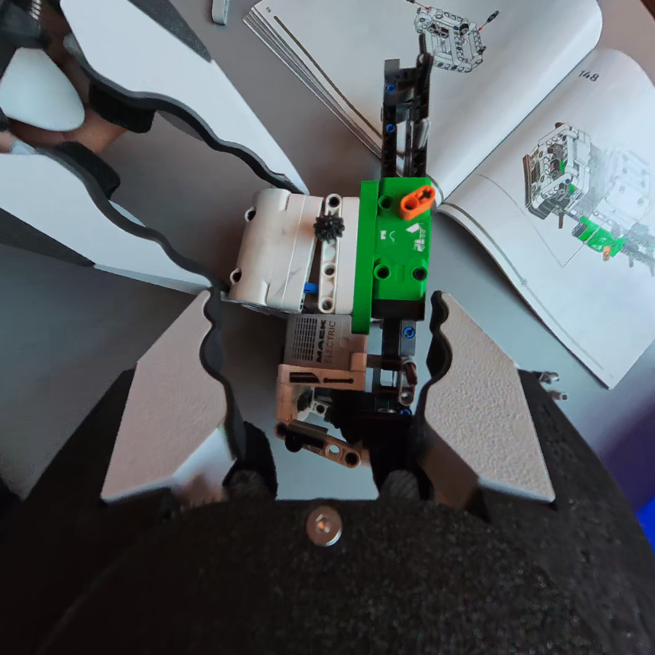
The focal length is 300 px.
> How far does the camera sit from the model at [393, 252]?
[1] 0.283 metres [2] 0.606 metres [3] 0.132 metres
3
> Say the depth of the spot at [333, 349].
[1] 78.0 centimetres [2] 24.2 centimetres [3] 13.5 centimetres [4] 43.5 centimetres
3
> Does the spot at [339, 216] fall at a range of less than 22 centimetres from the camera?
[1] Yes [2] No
1
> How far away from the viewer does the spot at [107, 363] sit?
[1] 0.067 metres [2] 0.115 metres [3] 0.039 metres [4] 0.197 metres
4
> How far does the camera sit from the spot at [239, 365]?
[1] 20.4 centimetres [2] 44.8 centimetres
1
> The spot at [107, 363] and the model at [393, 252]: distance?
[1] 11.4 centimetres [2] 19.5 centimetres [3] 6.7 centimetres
2
